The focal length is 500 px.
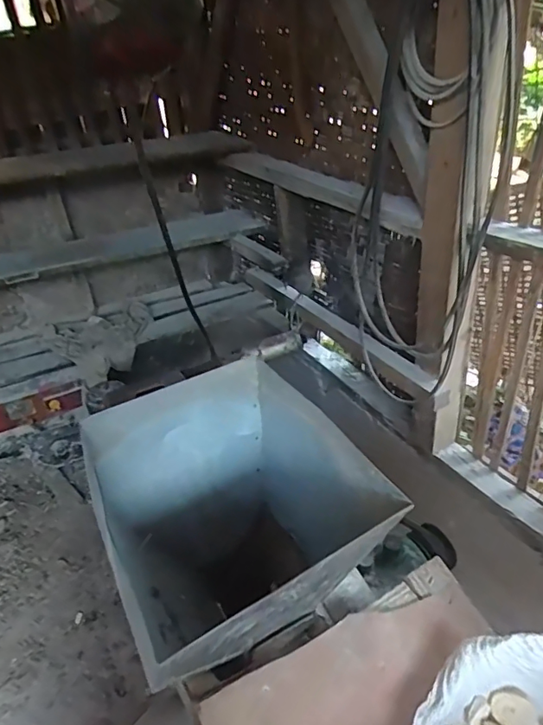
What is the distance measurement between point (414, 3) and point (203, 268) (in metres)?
1.553

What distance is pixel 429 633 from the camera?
530 millimetres

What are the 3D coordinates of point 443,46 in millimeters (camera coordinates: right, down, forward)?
(316, -579, 920)

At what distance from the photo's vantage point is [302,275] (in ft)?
5.595

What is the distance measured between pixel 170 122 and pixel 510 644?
2132 millimetres

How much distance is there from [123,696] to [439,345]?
1.282 metres

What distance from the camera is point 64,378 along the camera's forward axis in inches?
75.86

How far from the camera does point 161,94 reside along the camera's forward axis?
1.962 m

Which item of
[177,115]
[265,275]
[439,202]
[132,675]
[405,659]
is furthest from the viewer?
[177,115]

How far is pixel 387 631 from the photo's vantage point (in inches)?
20.73

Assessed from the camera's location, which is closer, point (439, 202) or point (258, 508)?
point (258, 508)

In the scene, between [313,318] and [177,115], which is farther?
[177,115]

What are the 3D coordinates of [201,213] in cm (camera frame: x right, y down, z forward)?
(-30.8, -66.0, 222.3)

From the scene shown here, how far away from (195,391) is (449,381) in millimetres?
757

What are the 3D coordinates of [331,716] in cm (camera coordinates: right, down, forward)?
(5.7, 33.6, 47.7)

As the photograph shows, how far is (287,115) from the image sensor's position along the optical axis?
5.114ft

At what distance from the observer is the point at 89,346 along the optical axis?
6.378 ft

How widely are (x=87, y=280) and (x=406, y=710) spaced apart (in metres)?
1.866

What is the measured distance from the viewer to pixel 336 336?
1.644 m

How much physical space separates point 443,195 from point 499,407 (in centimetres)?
53.4

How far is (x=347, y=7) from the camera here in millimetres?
1124

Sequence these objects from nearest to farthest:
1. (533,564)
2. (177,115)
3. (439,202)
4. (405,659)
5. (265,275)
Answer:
(405,659) < (439,202) < (533,564) < (265,275) < (177,115)

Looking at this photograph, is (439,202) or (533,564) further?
(533,564)
